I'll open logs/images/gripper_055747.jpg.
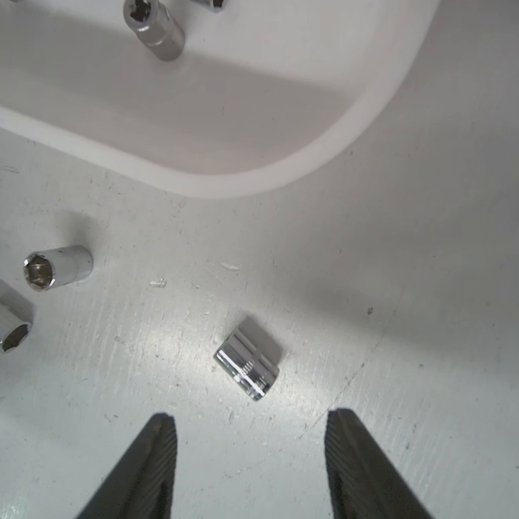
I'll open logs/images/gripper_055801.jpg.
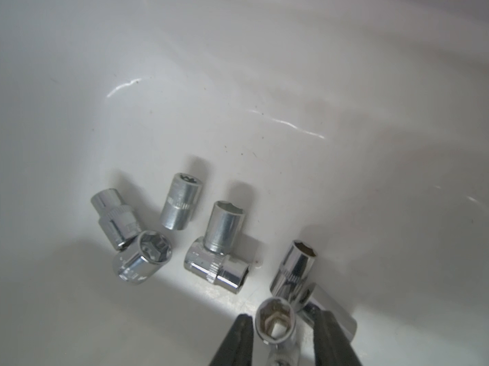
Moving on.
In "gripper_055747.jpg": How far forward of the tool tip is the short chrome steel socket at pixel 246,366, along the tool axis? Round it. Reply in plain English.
Approx. 0.05 metres.
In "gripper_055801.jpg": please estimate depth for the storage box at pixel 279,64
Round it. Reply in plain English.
About 0.10 metres.
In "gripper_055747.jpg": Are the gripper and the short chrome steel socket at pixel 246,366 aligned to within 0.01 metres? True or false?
False.
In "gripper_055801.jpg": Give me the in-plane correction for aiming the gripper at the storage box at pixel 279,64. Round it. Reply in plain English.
The offset is 0.00 metres right and 0.09 metres up.
